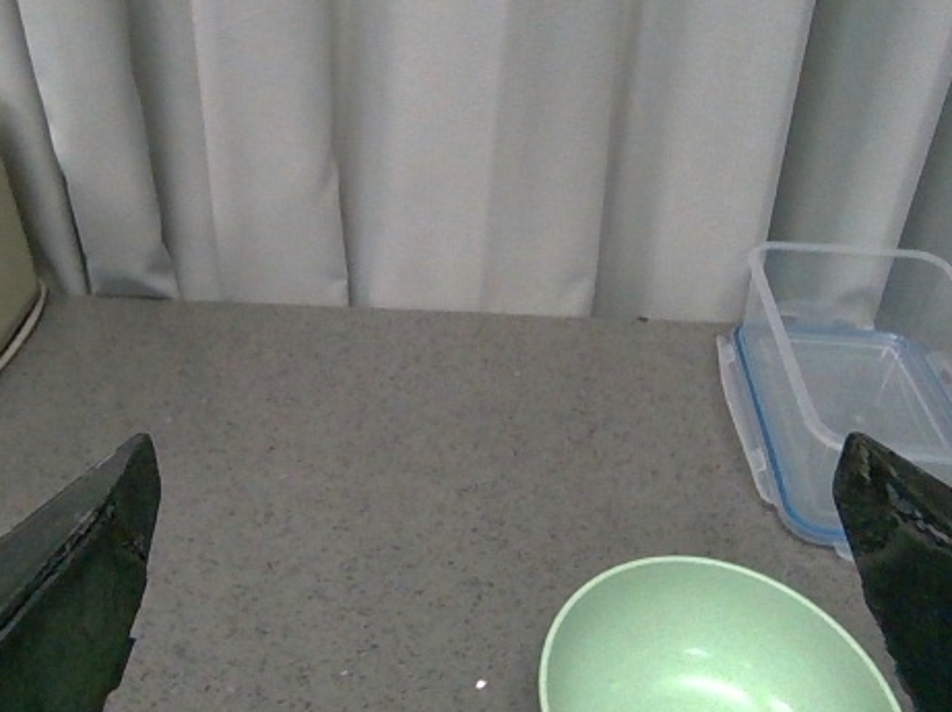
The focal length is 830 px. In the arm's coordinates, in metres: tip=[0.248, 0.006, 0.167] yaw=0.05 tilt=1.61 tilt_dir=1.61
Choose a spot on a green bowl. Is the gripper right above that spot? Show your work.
Green bowl: at (725, 661)
Going straight down, the gripper lands: below the picture
Offset right in the picture ≈ 0.125 m
Offset up in the picture ≈ 0.164 m
Picture right, in the arm's axes = (cos(yaw), sin(yaw)) = (cos(0.05), sin(0.05)) = (0.999, 0.050)
Picture up, in the arm's axes = (-sin(yaw), cos(yaw)) = (-0.050, 0.999)
Move = offset right · picture right + offset up · picture up = 0.125 · (0.999, 0.050) + 0.164 · (-0.050, 0.999) = (0.117, 0.170) m
Goal = tip + move = (0.248, 0.006) + (0.117, 0.170) = (0.365, 0.176) m
Distance to move = √(0.117² + 0.170²) = 0.206 m
Lined up (within 0.02 m)? 0.206 ≥ 0.02, so no
